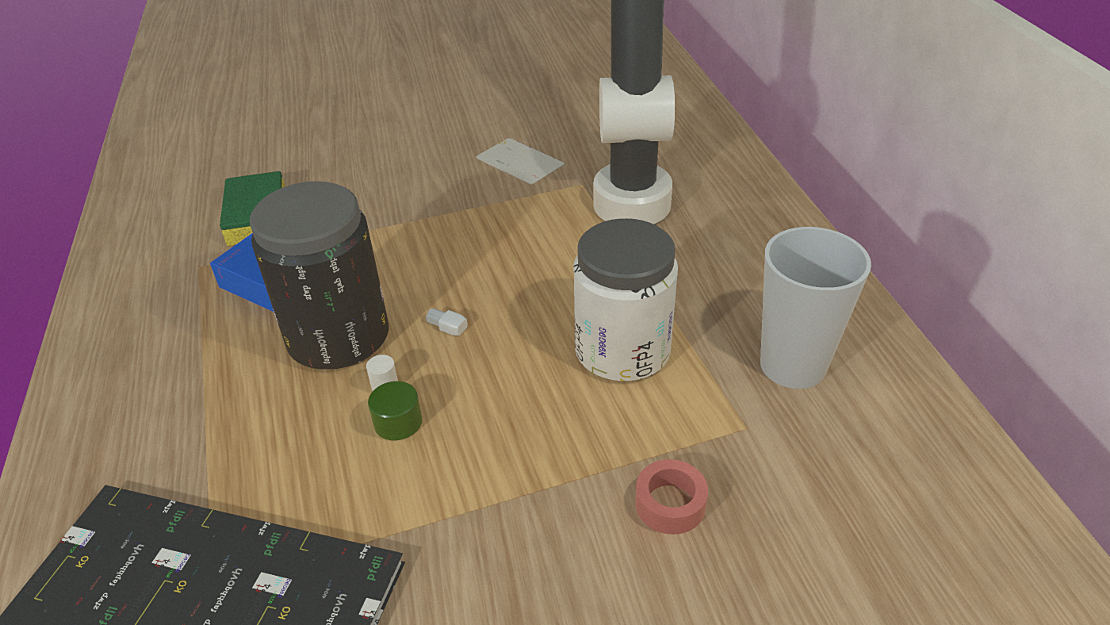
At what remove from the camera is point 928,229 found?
2.976 ft

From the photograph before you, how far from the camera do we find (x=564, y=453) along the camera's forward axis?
24.62 inches

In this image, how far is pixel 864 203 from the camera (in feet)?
3.35

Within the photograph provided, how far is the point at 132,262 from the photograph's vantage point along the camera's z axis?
81.4 cm

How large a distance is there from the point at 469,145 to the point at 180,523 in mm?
530

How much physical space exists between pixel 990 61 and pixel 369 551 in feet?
2.23

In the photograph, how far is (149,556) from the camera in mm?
557

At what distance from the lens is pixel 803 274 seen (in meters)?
0.66

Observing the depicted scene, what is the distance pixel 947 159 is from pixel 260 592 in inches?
29.25

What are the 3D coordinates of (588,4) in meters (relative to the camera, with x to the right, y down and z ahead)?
(0.050, -0.454, 1.249)

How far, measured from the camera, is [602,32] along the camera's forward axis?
1.17 metres

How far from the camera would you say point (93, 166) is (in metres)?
2.23

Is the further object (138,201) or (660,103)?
(138,201)

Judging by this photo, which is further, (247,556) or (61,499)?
(61,499)

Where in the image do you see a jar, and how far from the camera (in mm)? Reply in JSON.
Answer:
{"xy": [320, 274], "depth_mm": 626}

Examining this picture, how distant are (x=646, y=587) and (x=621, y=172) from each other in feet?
1.34

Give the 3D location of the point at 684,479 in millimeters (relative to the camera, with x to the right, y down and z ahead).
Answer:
(90, 116, 591)

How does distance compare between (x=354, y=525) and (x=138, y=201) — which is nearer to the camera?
(x=354, y=525)
